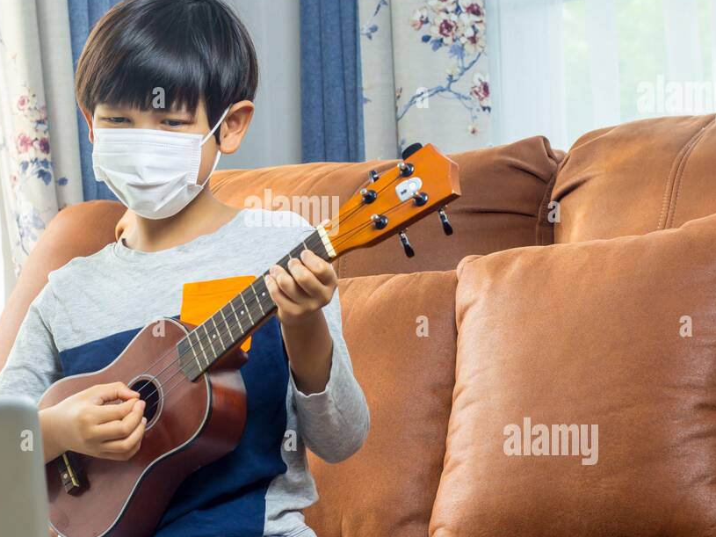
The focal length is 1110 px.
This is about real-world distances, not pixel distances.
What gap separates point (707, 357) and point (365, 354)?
1.42ft

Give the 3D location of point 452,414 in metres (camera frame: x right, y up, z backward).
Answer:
(0.11, -0.17, -1.32)

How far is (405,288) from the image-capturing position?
1458 mm

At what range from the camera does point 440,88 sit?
85.6 inches

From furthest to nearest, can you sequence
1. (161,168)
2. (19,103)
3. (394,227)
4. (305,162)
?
(305,162)
(19,103)
(161,168)
(394,227)

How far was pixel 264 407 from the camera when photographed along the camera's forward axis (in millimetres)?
1058

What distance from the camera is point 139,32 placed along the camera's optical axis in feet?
3.74

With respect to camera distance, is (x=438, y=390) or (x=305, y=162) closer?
(x=438, y=390)

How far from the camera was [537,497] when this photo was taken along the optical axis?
3.86 feet

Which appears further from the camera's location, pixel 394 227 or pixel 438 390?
pixel 438 390

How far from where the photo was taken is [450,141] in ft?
7.10

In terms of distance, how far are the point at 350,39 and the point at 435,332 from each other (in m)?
1.14

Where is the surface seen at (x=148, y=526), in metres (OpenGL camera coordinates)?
(-0.19, -0.23, -0.98)

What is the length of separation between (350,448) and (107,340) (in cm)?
27

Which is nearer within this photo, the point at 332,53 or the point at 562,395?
the point at 562,395

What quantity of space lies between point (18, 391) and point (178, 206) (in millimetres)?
253

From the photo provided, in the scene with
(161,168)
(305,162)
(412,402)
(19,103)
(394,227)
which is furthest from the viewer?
(305,162)

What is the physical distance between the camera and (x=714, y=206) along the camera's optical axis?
1.31 metres

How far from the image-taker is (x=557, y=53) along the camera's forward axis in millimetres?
2125

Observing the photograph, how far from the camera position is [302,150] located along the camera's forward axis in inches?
96.2

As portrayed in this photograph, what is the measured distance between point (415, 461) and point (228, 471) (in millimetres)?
380

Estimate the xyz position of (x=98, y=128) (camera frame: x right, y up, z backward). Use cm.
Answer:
(-27, 15, -116)

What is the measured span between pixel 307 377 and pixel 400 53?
132cm
